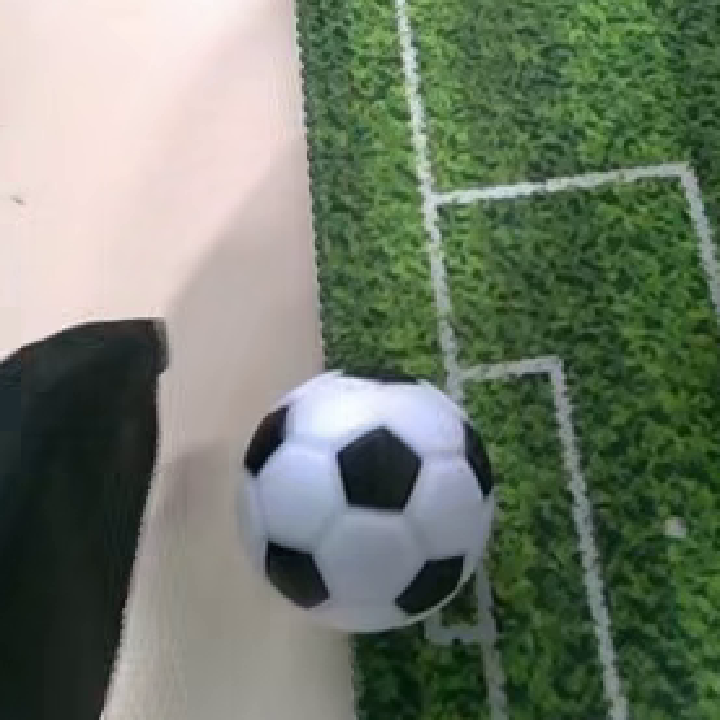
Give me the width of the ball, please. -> 0.9 in.
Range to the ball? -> 3.4 in.
